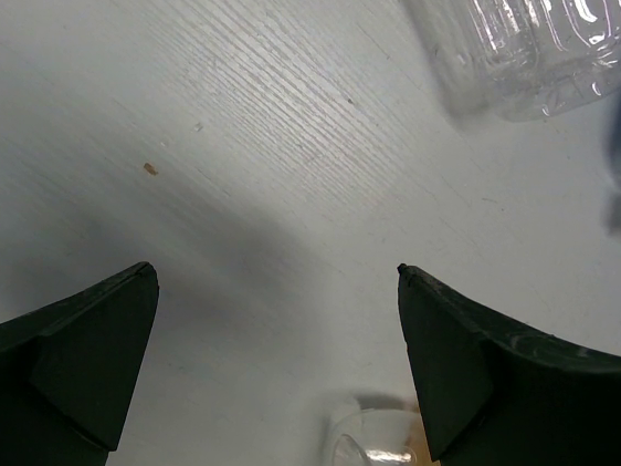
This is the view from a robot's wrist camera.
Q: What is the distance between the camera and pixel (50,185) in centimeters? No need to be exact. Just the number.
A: 19
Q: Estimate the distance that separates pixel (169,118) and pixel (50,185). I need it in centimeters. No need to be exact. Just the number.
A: 6
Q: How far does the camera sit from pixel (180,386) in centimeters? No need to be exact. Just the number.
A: 23
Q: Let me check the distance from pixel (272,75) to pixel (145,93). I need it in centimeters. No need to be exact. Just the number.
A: 6
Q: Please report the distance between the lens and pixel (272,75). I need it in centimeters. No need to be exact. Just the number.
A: 20
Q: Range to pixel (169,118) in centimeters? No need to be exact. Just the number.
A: 19
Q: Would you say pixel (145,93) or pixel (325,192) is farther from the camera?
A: pixel (325,192)
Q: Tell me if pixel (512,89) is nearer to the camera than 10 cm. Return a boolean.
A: false
